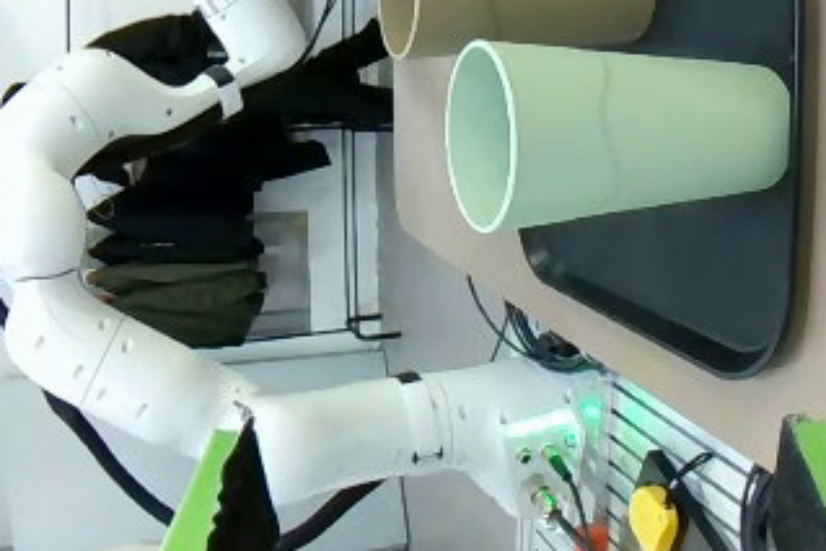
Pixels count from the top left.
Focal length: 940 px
### Tell me how far into the scene the tray @ x=695, y=278 sits, measured from the camera. In cm, please. Round it.
55 centimetres, roughly.

### Does the pale mint green cup @ x=558, y=130 have a width larger than 10 centimetres?
No.

### What is the maximum extent of the pale mint green cup @ x=558, y=130, in cm? Round it.
I make the pale mint green cup @ x=558, y=130 about 17 centimetres.

### For this image, determine the depth of the pale mint green cup @ x=558, y=130. In cm, please. Round it.
That's 39 centimetres.

